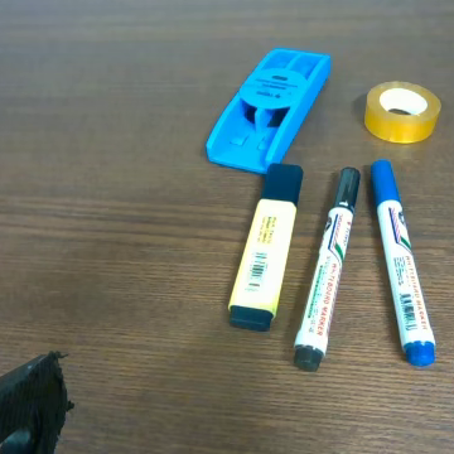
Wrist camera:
[request] gripper pushed 300mm where it points... still short of the yellow highlighter? (yes/no)
[reply] No
[request] To get my fingers lined up with the blue-capped marker at 400,262, which way and how far do I move sideways (millimetres)? No need to be exact.
[reply] right by 74
[request] The black-capped marker at 325,267 within 200mm of the fingers' ends? (yes/no)
[reply] Yes
[request] Determine if the end effector, advanced 300mm along its pointing direction, would still be short of the blue-capped marker at 400,262. (yes/no)
[reply] No
